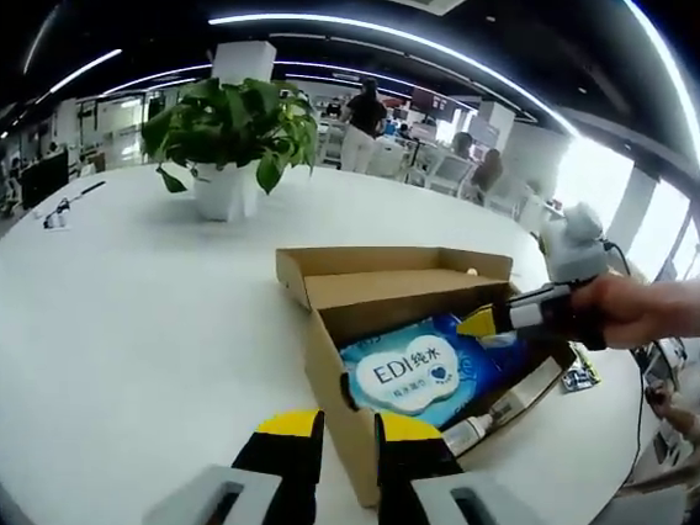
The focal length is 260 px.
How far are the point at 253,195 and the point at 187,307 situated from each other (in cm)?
29.8

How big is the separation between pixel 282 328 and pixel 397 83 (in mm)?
6503

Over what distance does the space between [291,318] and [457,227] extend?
616 mm

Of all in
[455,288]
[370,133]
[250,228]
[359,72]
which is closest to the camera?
[455,288]

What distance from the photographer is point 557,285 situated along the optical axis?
19.9 centimetres

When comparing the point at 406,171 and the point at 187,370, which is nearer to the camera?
the point at 187,370

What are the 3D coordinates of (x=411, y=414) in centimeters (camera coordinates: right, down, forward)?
(5.2, 12.8, 18.8)

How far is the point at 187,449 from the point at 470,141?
2.661m

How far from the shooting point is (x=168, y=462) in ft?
0.422

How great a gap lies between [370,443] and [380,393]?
72 mm

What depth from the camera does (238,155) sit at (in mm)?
388

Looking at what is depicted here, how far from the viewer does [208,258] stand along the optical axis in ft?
1.235

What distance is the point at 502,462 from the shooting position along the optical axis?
18.0cm

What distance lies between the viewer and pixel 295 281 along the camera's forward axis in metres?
0.238

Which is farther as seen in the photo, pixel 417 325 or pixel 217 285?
pixel 217 285

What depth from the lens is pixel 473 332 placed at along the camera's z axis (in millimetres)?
248

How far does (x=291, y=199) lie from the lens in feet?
2.111

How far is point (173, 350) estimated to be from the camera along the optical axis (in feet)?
0.742

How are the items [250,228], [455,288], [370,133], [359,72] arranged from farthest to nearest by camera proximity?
[359,72] > [370,133] > [250,228] > [455,288]

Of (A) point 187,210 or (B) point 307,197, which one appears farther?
(B) point 307,197

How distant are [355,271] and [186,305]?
0.244 metres

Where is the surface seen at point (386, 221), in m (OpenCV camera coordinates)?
(0.090, -0.103, 0.636)

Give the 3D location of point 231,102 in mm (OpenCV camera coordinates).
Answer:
(-173, -242, 303)
